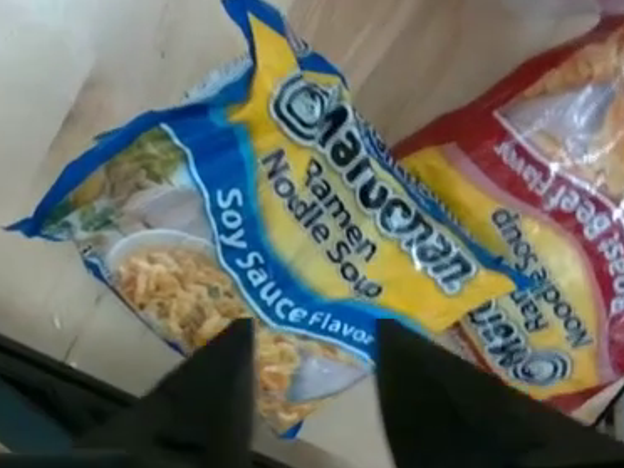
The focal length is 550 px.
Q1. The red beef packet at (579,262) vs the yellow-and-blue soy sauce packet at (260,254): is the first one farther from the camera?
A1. yes

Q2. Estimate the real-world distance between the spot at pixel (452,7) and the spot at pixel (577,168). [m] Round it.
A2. 0.08 meters

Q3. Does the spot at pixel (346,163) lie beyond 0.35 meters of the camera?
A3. no

